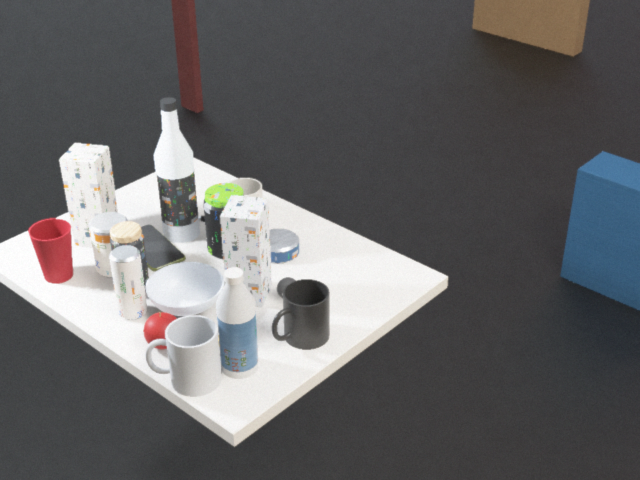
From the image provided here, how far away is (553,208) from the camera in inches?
133.01

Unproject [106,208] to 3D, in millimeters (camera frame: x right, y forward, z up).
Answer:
(-428, 1858, 63)

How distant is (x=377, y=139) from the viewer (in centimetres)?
385.5

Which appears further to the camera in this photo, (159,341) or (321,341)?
(321,341)

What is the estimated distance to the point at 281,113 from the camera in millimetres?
4073

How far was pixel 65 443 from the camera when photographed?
2403 millimetres

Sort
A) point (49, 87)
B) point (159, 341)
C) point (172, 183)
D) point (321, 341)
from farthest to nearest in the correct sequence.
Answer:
point (49, 87) > point (172, 183) > point (321, 341) > point (159, 341)

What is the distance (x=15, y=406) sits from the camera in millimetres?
2521

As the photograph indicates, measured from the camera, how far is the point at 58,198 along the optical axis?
3463mm

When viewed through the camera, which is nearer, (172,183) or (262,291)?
(262,291)

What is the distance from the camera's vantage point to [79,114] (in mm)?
4078

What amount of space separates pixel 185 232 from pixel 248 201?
0.908ft

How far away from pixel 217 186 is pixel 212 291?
8.66 inches

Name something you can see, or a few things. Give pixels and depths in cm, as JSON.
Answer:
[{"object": "box", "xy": [248, 243], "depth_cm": 164.6}, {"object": "bottle", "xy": [176, 179], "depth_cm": 182.6}]

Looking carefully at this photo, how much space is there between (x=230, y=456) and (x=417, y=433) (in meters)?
0.490

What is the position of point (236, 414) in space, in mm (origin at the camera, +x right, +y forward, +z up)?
(-134, 1483, -279)

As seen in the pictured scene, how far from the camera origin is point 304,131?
12.868 feet

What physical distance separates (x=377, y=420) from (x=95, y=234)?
104.2cm
